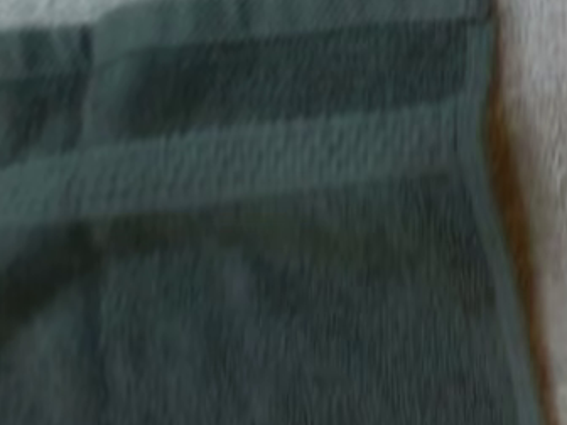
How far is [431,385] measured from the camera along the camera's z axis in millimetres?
329

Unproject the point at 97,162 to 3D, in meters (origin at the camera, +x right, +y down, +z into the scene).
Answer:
(-0.066, -0.018, 0.369)

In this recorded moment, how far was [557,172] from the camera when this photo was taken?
0.315 meters

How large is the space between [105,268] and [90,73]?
70 millimetres

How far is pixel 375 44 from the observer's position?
1.093 feet

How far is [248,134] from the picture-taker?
34.9 cm

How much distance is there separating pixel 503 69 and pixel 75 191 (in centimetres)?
15.6

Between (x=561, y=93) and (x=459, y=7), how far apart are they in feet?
0.137

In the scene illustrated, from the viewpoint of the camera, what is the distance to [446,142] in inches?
12.77

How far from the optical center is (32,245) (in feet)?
1.246

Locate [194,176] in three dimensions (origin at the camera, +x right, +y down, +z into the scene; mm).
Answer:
(-30, -12, 354)

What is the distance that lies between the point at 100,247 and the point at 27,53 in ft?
0.253

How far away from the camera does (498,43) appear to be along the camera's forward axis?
1.048 feet

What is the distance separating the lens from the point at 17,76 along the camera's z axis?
0.384 m

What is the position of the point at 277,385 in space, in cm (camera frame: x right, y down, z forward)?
(-0.2, 5.9, 34.9)

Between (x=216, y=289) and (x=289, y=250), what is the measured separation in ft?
0.101

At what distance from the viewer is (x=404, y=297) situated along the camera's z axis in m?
0.331

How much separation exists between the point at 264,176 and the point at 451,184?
0.210ft
